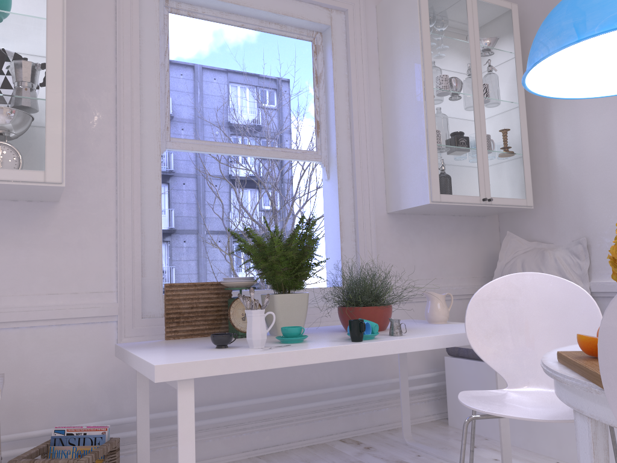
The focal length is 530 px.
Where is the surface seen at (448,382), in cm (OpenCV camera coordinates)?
(79, 86, 303)

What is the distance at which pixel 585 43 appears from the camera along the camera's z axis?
5.68 feet

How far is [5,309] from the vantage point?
7.28ft

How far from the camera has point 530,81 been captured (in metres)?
1.67

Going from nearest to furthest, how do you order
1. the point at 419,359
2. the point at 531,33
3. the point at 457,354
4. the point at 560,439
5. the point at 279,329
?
1. the point at 279,329
2. the point at 560,439
3. the point at 457,354
4. the point at 419,359
5. the point at 531,33

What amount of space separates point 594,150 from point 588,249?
57 centimetres

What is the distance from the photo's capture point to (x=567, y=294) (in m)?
1.84

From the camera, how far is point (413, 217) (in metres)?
3.32

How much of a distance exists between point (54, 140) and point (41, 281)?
656 millimetres

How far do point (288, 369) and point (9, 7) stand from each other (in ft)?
6.69

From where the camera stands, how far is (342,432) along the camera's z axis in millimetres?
2874

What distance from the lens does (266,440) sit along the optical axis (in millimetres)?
2697

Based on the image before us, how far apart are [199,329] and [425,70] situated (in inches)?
72.5

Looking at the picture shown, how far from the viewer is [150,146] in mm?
2630

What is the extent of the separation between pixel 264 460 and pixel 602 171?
240cm

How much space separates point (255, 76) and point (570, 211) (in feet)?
6.64

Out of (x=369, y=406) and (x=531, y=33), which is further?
(x=531, y=33)

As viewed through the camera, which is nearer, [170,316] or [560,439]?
[170,316]

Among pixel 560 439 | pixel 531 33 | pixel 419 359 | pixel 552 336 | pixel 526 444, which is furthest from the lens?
pixel 531 33

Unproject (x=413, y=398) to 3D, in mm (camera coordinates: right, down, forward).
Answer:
(620, 991, 3168)

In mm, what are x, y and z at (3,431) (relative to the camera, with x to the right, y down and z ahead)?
(-1251, 821, 2190)

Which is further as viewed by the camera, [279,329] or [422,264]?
[422,264]

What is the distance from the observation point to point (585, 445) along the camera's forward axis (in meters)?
1.08
